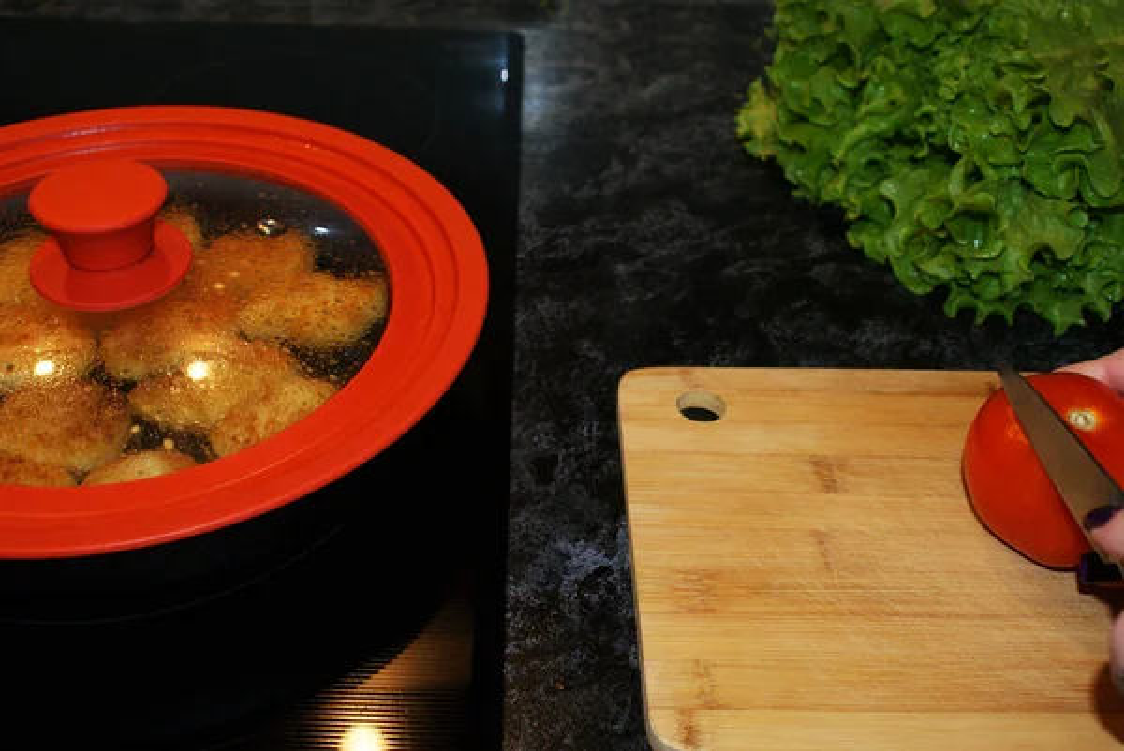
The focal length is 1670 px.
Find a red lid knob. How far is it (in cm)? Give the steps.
Position in the image: (105, 236)
Endpoints: (51, 175), (158, 296)
Size in pixels = √((158 - 51)² + (296 - 175)²) = 162 px
Real size ≈ 6.5 cm
Depth = focal length · real size / size in pixels = 1670 · 6.5 / 162 = 67.0 cm
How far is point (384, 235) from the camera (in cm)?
74.2
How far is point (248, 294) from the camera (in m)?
0.709
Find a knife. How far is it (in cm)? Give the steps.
Position in the image: (1061, 454)
Endpoints: (999, 358), (1123, 574)
Size in pixels = √((1123 - 999)² + (574 - 358)²) = 249 px
Real size ≈ 9.5 cm
Depth = focal length · real size / size in pixels = 1670 · 9.5 / 249 = 63.7 cm
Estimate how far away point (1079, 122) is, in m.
0.777
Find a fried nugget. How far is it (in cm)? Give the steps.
Position in the image: (210, 386)
Endpoints: (137, 412), (291, 356)
Size in pixels = √((291 - 137)² + (412 - 356)²) = 164 px
Real size ≈ 6.6 cm
Depth = focal length · real size / size in pixels = 1670 · 6.6 / 164 = 67.2 cm
